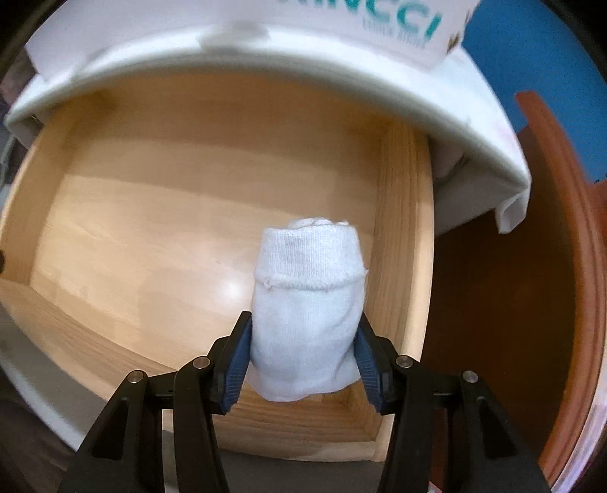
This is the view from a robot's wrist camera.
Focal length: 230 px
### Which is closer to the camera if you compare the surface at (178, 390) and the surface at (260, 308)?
the surface at (178, 390)

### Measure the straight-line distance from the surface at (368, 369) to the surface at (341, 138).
~190 mm

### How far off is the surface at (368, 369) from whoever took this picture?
~82 mm

